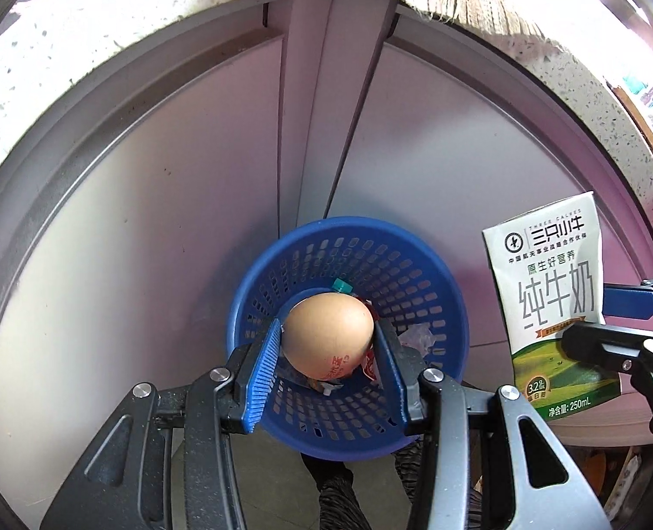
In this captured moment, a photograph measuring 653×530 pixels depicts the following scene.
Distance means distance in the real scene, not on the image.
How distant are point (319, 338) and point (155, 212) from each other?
111 mm

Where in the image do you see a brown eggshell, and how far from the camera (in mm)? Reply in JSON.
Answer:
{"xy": [327, 335], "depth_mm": 103}

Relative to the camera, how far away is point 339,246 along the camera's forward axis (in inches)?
12.18

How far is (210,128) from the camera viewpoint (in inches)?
4.95

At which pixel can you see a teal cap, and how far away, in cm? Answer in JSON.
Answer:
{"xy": [341, 285], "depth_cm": 41.1}

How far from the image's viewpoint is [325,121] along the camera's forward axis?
228 mm

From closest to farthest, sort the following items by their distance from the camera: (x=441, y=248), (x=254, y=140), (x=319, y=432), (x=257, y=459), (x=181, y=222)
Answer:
(x=181, y=222) → (x=254, y=140) → (x=319, y=432) → (x=441, y=248) → (x=257, y=459)

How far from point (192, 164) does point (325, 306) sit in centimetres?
10.8

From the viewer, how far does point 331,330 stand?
10.3 cm

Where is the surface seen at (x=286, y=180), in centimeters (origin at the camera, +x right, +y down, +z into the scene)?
(-4.4, -9.3, 28.1)

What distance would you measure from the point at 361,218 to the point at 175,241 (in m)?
0.18

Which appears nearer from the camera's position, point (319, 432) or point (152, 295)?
point (152, 295)

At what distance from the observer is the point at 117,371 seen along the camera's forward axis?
0.15 metres

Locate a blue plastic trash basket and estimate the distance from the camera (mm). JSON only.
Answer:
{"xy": [424, 265], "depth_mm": 283}

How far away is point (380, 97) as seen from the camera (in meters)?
0.18

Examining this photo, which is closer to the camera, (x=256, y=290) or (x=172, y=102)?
(x=172, y=102)

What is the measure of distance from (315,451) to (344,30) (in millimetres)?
349

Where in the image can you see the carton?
(549, 312)

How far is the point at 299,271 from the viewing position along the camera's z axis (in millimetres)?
341

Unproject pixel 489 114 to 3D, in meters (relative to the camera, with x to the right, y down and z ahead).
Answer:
(0.112, -0.102, 0.137)

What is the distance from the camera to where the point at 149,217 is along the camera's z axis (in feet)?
0.40
